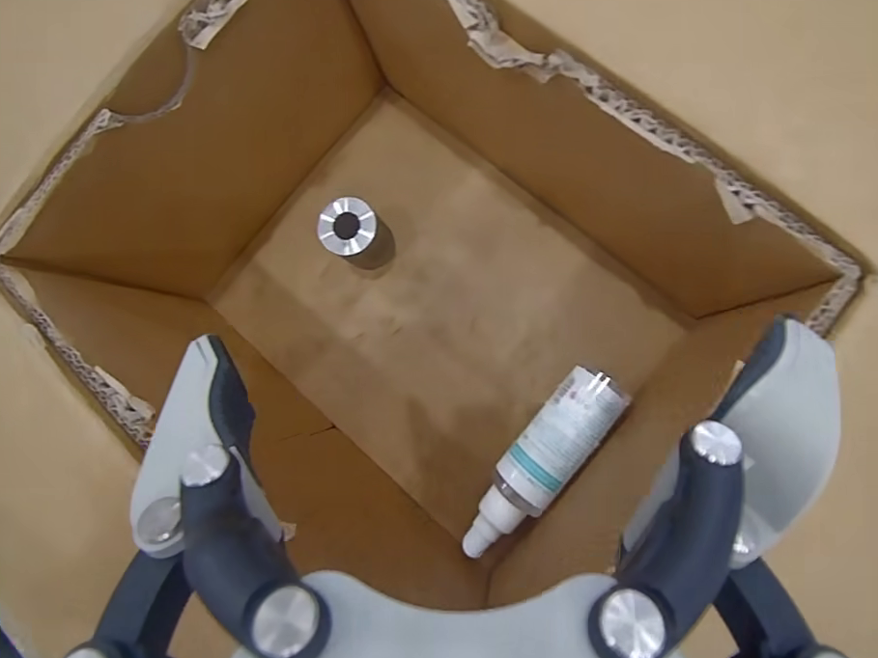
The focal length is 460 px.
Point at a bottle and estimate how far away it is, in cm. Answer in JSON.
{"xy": [564, 434], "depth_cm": 27.5}
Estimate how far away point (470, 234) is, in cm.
33.0
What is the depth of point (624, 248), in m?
0.283
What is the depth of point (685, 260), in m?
0.233
